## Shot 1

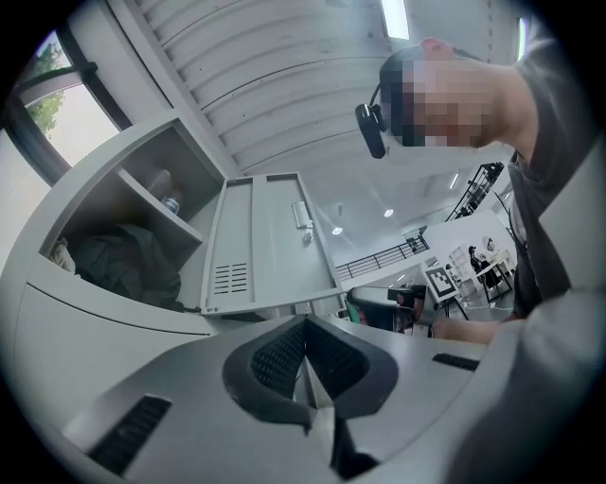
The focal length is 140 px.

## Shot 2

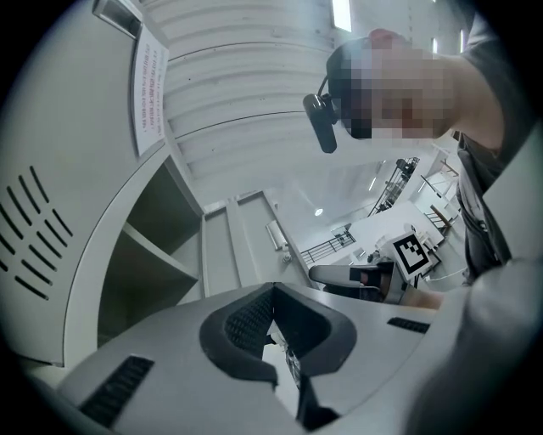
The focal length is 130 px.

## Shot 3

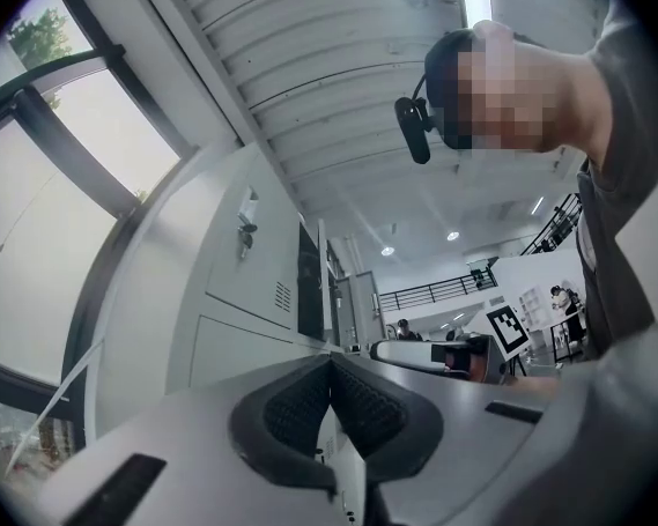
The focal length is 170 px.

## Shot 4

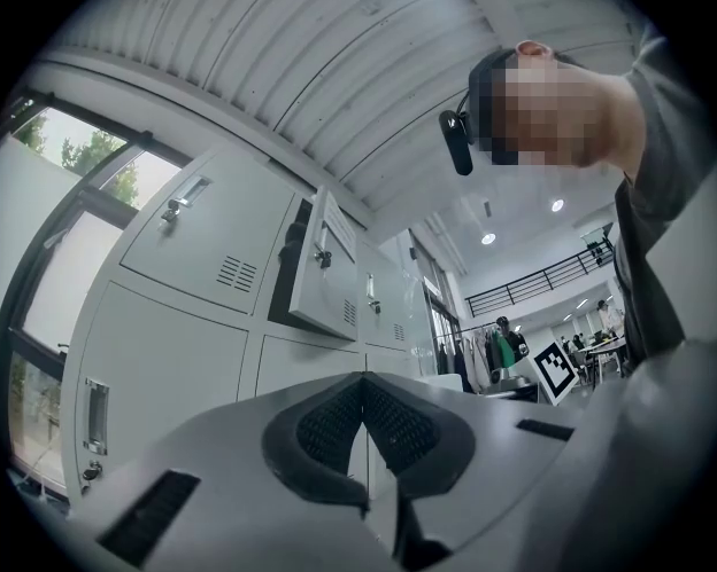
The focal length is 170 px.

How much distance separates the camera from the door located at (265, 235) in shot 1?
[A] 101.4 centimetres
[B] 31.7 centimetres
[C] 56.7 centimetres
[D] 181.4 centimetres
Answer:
[B] 31.7 centimetres
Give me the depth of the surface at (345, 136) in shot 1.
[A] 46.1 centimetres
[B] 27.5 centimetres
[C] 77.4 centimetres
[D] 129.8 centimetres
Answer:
[D] 129.8 centimetres
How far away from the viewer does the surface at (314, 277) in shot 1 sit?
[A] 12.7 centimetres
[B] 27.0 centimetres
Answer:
[B] 27.0 centimetres
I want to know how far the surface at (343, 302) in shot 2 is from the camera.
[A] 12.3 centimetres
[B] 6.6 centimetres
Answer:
[B] 6.6 centimetres
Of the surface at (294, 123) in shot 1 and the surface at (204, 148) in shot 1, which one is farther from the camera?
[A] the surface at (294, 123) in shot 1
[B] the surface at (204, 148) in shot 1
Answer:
[A] the surface at (294, 123) in shot 1
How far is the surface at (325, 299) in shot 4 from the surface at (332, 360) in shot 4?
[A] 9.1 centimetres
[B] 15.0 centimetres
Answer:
[B] 15.0 centimetres
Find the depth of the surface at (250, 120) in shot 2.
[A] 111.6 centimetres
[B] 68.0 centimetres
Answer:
[A] 111.6 centimetres
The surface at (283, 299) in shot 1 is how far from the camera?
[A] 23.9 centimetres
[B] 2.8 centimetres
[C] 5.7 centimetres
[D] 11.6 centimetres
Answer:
[A] 23.9 centimetres
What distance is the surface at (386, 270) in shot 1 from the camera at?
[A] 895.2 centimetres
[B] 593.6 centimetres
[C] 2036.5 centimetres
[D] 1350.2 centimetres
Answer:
[B] 593.6 centimetres
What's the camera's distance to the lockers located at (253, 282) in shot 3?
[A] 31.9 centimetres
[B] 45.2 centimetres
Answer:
[A] 31.9 centimetres
